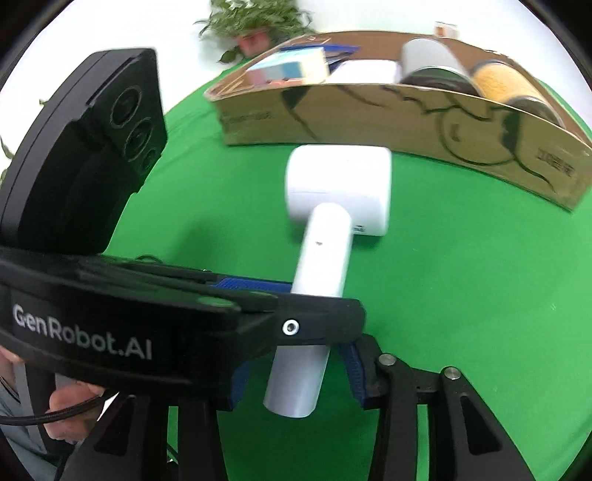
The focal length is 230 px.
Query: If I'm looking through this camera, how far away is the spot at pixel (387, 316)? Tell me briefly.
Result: The depth is 14.0 cm.
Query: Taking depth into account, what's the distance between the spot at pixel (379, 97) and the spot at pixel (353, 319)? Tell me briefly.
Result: ~19.6 cm
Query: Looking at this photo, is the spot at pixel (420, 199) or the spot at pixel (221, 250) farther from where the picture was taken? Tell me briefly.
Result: the spot at pixel (221, 250)
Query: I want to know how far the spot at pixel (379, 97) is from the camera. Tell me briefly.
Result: The camera is 16.4 cm from the spot at pixel (379, 97).
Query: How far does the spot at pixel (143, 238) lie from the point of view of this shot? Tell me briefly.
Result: The camera is 26.3 cm from the spot at pixel (143, 238).
